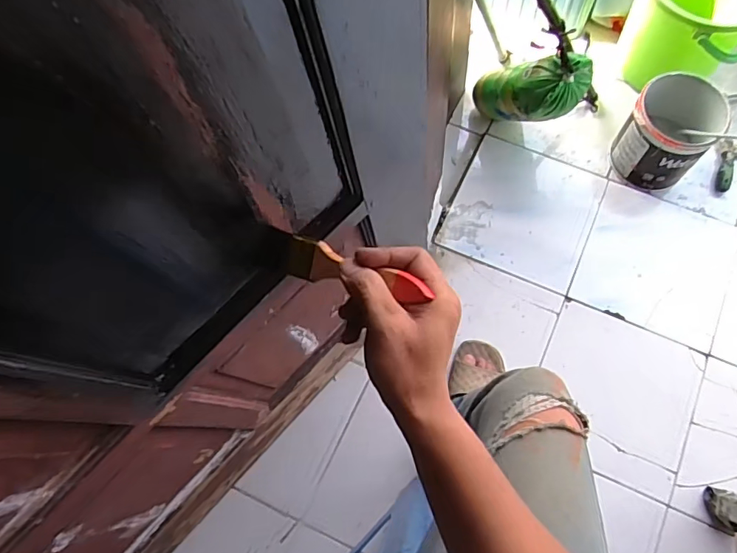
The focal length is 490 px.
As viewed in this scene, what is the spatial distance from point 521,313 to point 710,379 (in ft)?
1.273

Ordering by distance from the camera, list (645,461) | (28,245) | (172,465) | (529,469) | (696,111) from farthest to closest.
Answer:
1. (696,111)
2. (645,461)
3. (172,465)
4. (28,245)
5. (529,469)

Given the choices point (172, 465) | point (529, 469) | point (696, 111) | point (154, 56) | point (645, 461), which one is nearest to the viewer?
point (154, 56)

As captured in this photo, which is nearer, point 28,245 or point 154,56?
point 154,56

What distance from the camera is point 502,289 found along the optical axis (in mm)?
996

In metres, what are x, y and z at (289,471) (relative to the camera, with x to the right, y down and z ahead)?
(-0.140, 0.361, 0.932)

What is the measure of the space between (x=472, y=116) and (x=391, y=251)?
975mm

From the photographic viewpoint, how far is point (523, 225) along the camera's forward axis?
3.411 feet

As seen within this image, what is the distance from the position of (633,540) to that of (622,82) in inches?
41.11

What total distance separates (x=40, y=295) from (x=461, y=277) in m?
0.703

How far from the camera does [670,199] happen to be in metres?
1.091

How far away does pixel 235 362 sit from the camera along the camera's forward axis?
23.21 inches

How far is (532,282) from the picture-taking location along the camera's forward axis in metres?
0.988

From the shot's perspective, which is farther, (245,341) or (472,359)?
(472,359)

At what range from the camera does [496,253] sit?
3.339 feet

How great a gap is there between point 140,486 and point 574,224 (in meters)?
0.897

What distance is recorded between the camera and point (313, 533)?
2.943 feet

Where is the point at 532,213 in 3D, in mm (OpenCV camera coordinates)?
(363, -139, 1048)

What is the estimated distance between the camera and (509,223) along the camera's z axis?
104.6cm

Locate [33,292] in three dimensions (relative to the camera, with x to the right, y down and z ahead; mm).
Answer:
(-340, 17, 553)

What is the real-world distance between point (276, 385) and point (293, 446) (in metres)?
0.229

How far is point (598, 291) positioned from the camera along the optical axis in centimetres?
99.4
